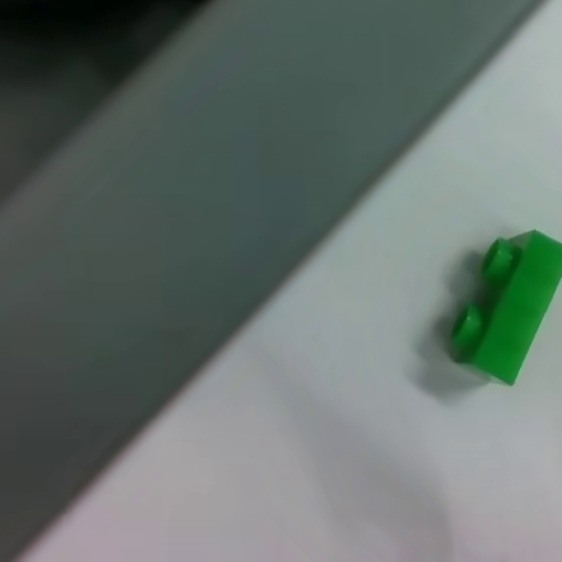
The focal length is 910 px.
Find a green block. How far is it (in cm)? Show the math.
Pixel: (522, 270)
Edges: (477, 369), (538, 232)
Size in pixels = √((538 - 477)² + (369 - 232)²) = 150 px
True size ≈ 3.1 cm
Distance from the camera = focal length × true size / size in pixels = 910 × 3.1 / 150 = 18.8 cm
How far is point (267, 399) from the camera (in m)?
0.19
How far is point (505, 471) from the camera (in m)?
0.20
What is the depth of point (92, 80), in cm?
19.1
